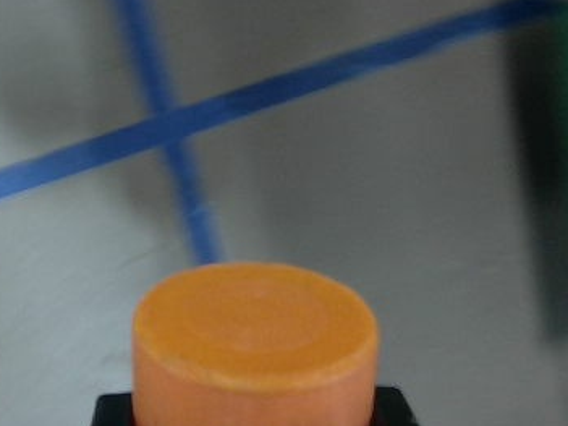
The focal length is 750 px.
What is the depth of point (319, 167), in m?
0.266
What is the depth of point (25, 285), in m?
0.263
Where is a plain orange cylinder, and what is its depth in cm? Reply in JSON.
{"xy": [253, 355], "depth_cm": 13.1}
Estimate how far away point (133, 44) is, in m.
0.247
